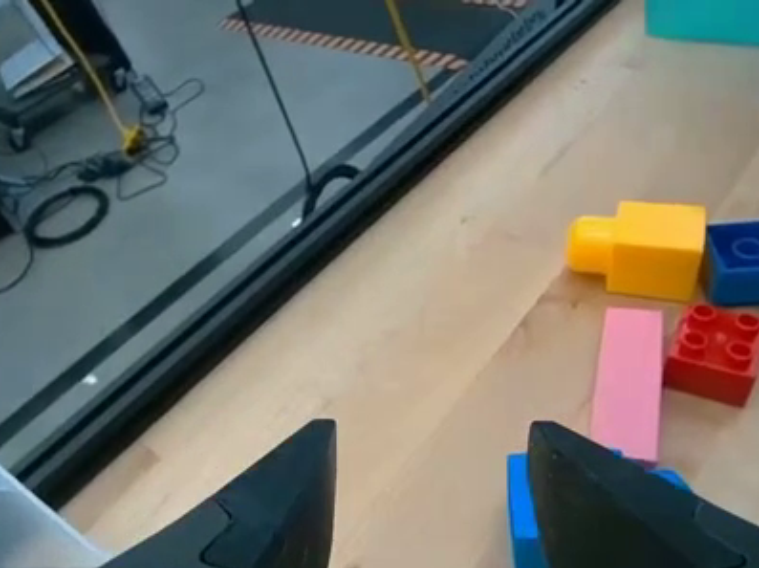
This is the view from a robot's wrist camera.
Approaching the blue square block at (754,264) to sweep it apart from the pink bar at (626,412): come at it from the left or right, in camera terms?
left
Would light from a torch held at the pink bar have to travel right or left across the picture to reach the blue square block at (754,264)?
right
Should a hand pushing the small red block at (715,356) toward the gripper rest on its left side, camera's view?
no
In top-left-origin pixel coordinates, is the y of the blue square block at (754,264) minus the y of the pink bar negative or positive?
negative
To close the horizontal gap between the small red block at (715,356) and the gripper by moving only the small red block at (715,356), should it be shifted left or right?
left
